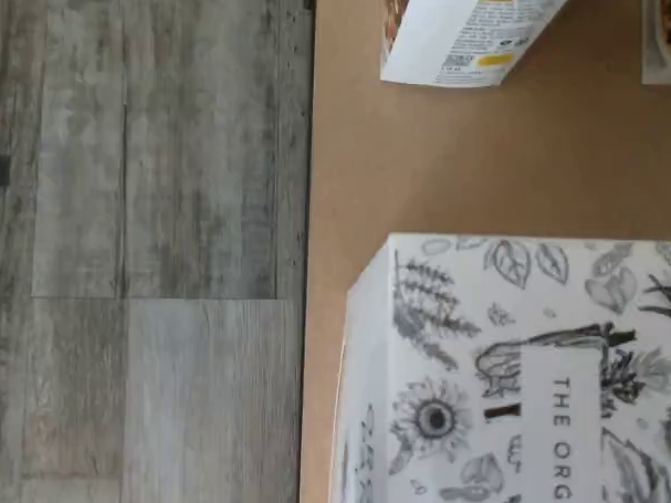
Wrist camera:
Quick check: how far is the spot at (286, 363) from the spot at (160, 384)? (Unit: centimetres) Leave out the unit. 7.1
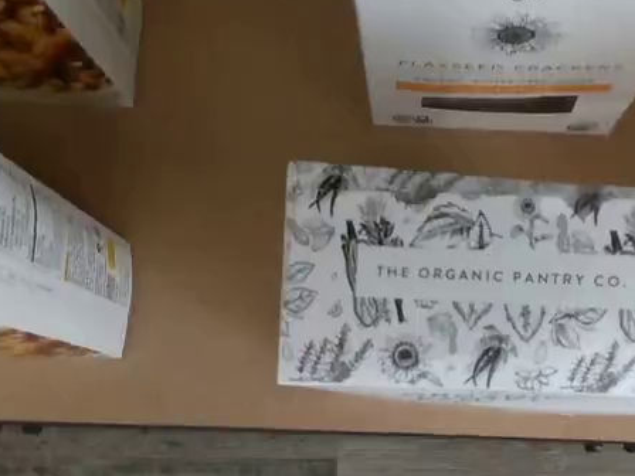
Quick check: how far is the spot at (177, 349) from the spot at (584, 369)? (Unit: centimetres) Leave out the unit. 24.3
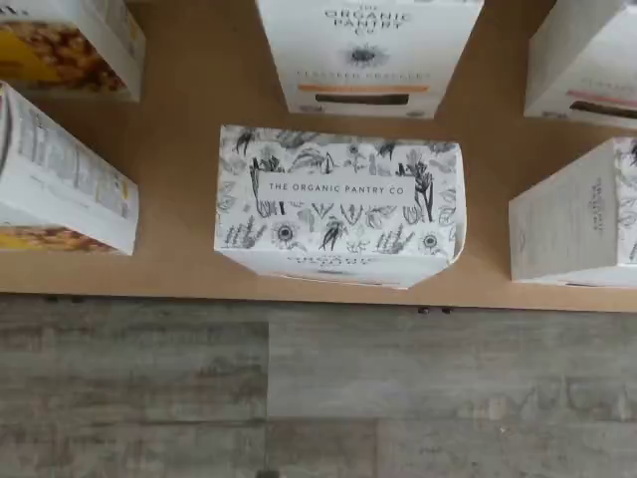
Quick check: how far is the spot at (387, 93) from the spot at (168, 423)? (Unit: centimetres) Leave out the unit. 33.7
